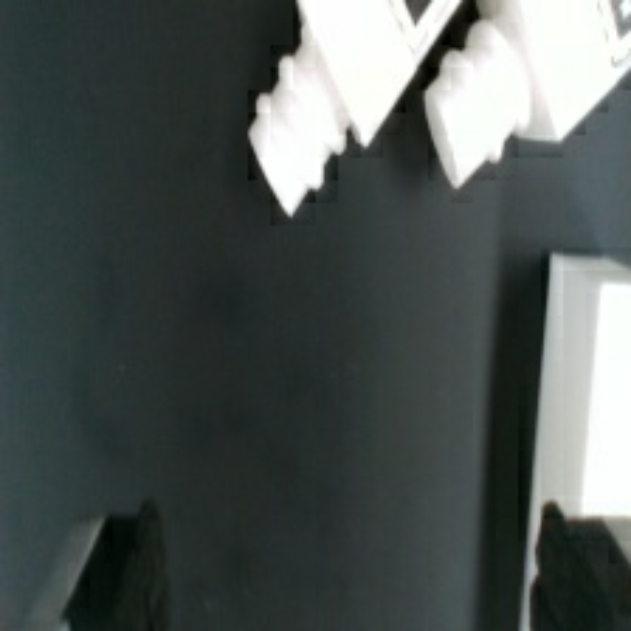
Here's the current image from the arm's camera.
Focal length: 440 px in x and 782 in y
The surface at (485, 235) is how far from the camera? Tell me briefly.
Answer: Roughly 16.2 cm.
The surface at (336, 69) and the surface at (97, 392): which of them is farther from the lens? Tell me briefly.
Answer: The surface at (97, 392) is the farther one.
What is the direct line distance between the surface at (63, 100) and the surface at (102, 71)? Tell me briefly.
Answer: Close to 1.5 cm.
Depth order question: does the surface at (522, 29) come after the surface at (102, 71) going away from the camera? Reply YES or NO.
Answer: NO.
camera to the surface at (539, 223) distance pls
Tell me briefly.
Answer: Approximately 16.1 cm.
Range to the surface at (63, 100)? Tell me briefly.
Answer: Roughly 15.4 cm.
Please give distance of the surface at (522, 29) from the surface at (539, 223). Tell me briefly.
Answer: 4.9 cm or so.
